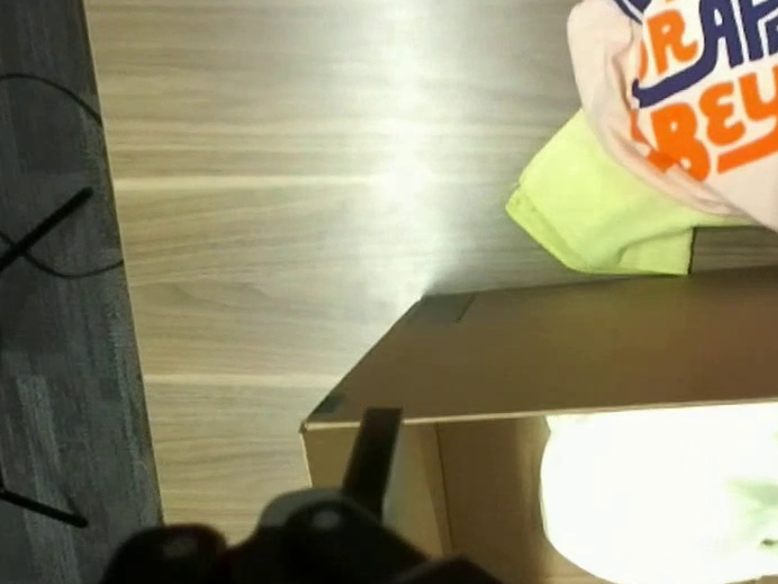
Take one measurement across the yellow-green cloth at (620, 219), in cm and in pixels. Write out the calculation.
True size ≈ 13.5 cm
Edges: (531, 161), (688, 263)
Size in the image = √((688 − 531)² + (263 − 161)²) = 187 px
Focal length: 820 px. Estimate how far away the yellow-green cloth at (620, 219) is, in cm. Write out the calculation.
Depth = focal length × true size / size in the image = 820 × 13.5 / 187 = 59.2 cm
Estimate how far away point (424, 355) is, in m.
0.485
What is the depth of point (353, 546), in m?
0.108
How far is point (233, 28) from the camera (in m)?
0.617
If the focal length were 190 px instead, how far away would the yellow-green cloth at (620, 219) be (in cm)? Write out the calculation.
Depth = focal length × true size / size in the image = 190 × 13.5 / 187 = 13.7 cm
